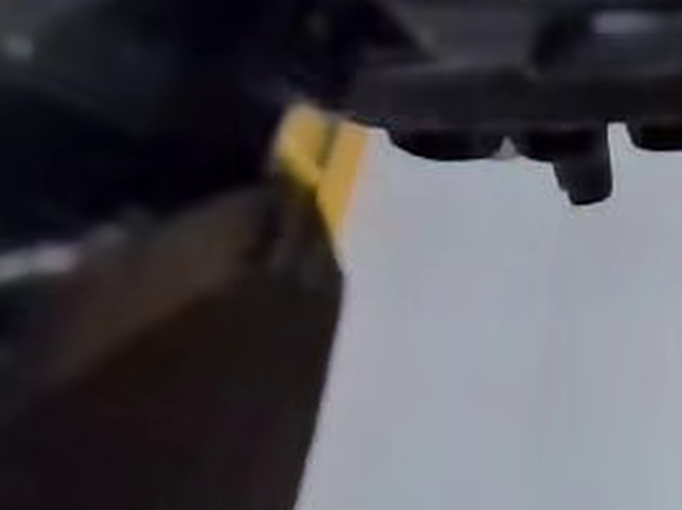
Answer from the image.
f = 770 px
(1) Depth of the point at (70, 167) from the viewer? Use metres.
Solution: 0.06 metres from the camera.
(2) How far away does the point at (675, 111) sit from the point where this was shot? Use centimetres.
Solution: 7 centimetres.
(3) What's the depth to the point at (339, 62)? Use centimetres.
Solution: I'd estimate 6 centimetres.
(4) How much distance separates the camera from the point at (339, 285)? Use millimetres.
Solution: 81 millimetres.
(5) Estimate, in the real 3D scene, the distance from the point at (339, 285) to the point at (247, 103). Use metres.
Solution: The distance is about 0.02 metres.
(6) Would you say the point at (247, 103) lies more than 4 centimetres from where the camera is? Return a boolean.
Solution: True
